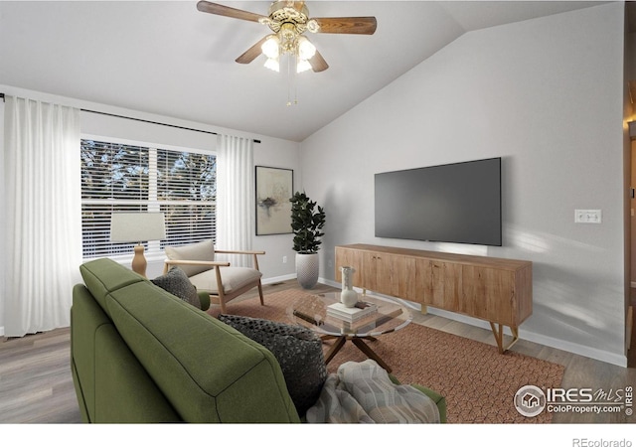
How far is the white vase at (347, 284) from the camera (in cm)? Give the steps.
Edge pixels: (349, 266), (349, 308)
Actual size: about 31.1 cm
Size in the image = 308 - 266 = 42 px
Focal length: about 310 px
Depth = focal length * actual size / size in the image = 310 * 31.1 / 42 = 229.5 cm
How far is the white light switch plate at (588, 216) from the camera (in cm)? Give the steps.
Edge pixels: (574, 216), (601, 216)
Actual size: about 22.1 cm
Size in the image = 601 - 574 = 27 px
Depth = focal length * actual size / size in the image = 310 * 22.1 / 27 = 253.7 cm
